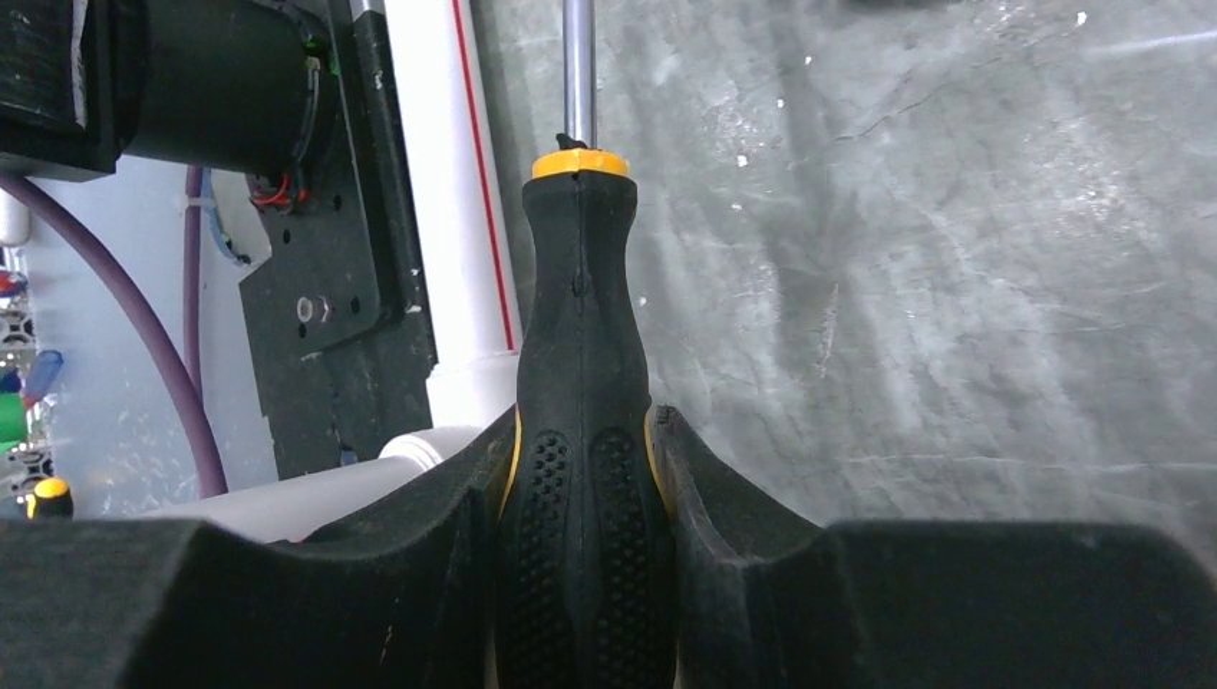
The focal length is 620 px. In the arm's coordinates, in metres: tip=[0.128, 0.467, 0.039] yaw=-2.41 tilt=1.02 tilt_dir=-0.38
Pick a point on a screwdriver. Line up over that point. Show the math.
Screwdriver: pixel (584, 559)
Going straight down, the gripper lands at: (651, 410)
Gap right in the picture ≈ 0.038 m (measured in the arm's xy plane; from this camera angle, the point appears left of the landing spot)
Gap up in the picture ≈ -0.011 m
Picture right, in the arm's axes = (cos(yaw), sin(yaw)) = (cos(-2.41), sin(-2.41)) = (-0.744, -0.668)
Picture up, in the arm's axes = (-sin(yaw), cos(yaw)) = (0.668, -0.744)
Move = gap right × picture right + gap up × picture up = 0.038 × (-0.744, -0.668) + (-0.011) × (0.668, -0.744) = (-0.036, -0.017) m
New position = tip + move = (0.128, 0.467) + (-0.036, -0.017) = (0.092, 0.450) m
Distance to move = √((-0.036)² + (-0.017)²) = 0.040 m
Lined up already (within 0.02 m)? 0.040 ≥ 0.02, so no
